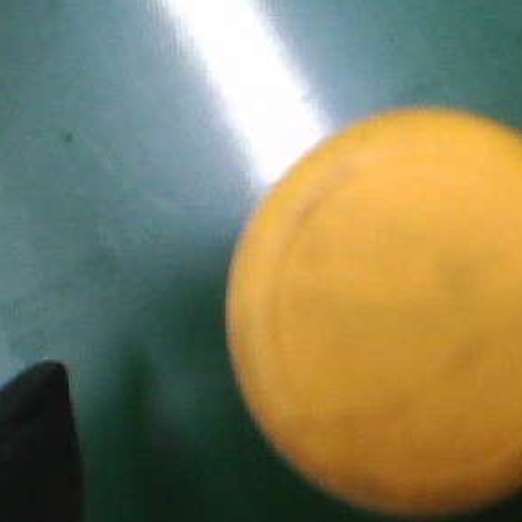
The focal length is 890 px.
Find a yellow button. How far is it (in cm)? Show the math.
Position in the image: (423, 291)
Opposite edges: (421, 111), (421, 515)
Size in pixels = 515 - 111 = 404 px
Actual size ≈ 4.8 cm
Depth = focal length · actual size / size in pixels = 890 · 4.8 / 404 = 10.6 cm
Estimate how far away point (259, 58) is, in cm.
16.2
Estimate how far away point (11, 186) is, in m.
0.160
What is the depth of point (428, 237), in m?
0.103
